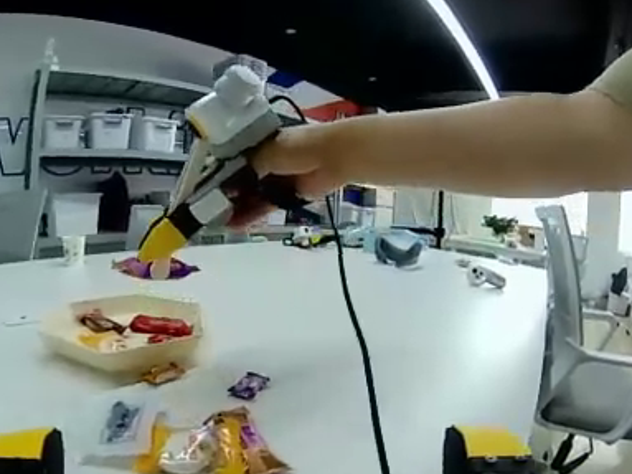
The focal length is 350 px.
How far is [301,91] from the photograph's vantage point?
4.116 meters

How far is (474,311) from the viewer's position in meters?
0.655

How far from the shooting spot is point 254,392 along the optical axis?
291 mm

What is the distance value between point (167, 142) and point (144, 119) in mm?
250

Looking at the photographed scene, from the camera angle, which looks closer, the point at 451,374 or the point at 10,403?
the point at 10,403

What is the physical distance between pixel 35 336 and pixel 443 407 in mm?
488

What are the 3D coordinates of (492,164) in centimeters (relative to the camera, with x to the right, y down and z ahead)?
(15.7, -6.7, 27.5)

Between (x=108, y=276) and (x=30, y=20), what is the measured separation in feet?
9.632

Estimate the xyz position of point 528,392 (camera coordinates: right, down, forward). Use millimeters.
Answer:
(256, 163, 320)

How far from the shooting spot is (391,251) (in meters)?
1.131

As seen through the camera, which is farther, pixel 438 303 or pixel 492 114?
pixel 438 303

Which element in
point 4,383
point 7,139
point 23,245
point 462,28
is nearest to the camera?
point 4,383

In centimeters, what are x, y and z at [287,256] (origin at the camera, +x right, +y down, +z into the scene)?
(-9.3, 6.5, 115.7)

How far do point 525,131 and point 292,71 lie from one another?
14.484 ft

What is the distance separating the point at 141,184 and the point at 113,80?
0.962 m

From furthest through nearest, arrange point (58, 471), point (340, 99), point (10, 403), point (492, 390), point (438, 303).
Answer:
1. point (340, 99)
2. point (438, 303)
3. point (492, 390)
4. point (10, 403)
5. point (58, 471)

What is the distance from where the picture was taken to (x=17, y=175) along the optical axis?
188.6 centimetres

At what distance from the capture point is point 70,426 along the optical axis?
187 mm

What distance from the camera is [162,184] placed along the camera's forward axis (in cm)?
283.8

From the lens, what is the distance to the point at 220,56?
133.17 inches

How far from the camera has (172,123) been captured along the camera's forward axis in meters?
2.296

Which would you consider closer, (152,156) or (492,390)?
(492,390)

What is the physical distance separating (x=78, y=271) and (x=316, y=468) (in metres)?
0.776
